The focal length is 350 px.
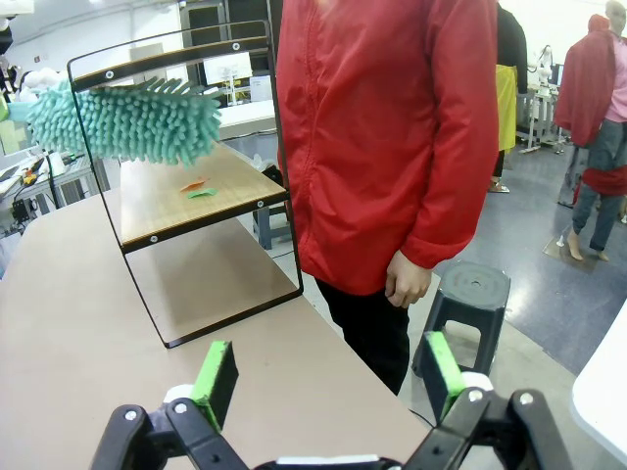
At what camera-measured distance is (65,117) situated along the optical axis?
35.8 cm

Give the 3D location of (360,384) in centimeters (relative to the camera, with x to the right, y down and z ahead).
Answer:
(5.0, 15.4, 36.5)

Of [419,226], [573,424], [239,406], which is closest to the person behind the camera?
[239,406]

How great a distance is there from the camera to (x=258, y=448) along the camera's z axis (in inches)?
11.93

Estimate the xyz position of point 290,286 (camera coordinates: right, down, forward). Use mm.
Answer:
(-36, 63, 529)

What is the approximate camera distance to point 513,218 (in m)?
2.32

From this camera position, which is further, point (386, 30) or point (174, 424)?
point (386, 30)

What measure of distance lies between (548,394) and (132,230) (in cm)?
145.6

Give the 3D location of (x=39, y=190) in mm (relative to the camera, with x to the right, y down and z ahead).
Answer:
(-1779, -352, 1768)

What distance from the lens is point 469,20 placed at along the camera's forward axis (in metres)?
0.39

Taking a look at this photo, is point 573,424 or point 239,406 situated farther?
point 573,424

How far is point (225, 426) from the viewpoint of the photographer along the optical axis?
32.7 cm

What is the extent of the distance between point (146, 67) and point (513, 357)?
155.0cm

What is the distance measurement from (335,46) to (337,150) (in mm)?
174

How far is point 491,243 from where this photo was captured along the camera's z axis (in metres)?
2.08

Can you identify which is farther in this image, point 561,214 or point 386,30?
point 561,214

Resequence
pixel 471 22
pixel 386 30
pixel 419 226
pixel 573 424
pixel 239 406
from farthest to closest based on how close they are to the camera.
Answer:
1. pixel 573 424
2. pixel 419 226
3. pixel 386 30
4. pixel 471 22
5. pixel 239 406

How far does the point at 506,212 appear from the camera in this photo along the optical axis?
240.6 centimetres

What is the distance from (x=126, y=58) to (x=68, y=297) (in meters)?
0.46

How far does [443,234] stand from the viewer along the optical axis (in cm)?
51.6

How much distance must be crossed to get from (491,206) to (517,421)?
2813mm

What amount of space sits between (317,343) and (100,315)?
0.35m

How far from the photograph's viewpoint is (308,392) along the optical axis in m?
0.36
